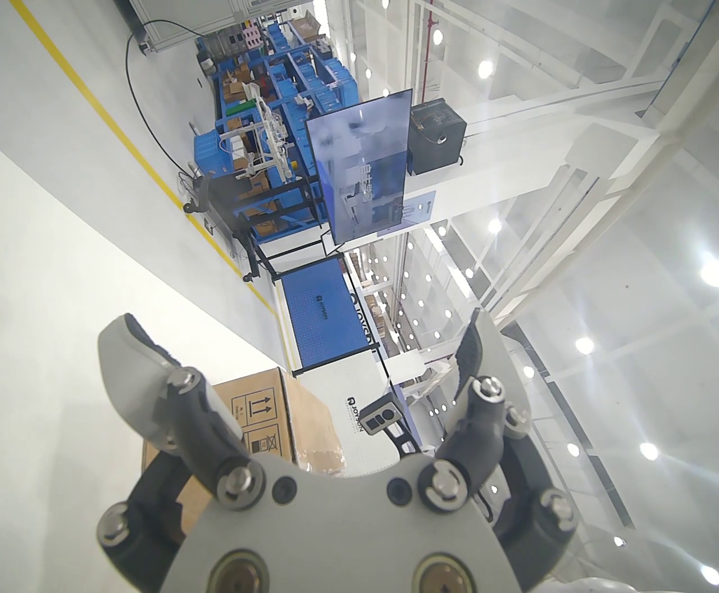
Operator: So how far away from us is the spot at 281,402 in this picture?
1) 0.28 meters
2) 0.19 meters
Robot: 1
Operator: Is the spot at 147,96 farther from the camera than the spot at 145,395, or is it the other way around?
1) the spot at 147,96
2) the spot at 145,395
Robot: 1
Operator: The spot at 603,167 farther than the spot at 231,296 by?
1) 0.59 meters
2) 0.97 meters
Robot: 2
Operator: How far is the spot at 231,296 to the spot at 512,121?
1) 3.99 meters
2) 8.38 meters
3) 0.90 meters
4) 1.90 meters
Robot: 1
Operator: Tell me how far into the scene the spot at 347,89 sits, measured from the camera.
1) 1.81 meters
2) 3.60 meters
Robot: 2
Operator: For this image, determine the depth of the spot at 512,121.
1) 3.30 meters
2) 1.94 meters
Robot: 1
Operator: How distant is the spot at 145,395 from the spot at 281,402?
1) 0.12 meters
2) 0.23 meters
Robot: 2
